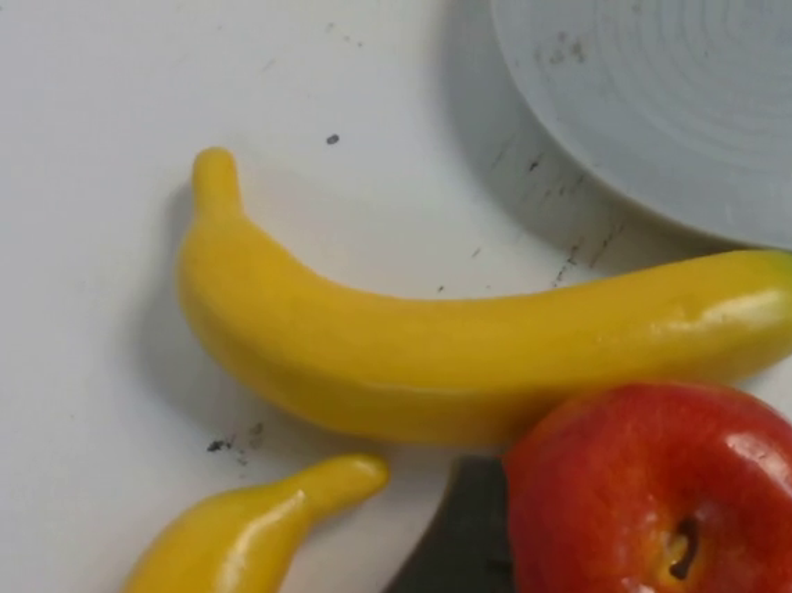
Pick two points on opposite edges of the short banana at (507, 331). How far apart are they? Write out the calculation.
Real size ≈ 14.9 cm
Edge pixels: (177, 271), (746, 376)
Size in pixels = √((746 - 177)² + (376 - 271)²) = 579 px
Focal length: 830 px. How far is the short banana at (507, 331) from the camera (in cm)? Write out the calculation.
Distance = focal length × real size / size in pixels = 830 × 14.9 / 579 = 21.4 cm
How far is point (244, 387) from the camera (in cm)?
24.4
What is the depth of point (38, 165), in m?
0.274
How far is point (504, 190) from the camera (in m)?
0.258
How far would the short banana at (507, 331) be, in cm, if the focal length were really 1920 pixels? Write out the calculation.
Distance = focal length × real size / size in pixels = 1920 × 14.9 / 579 = 49.4 cm
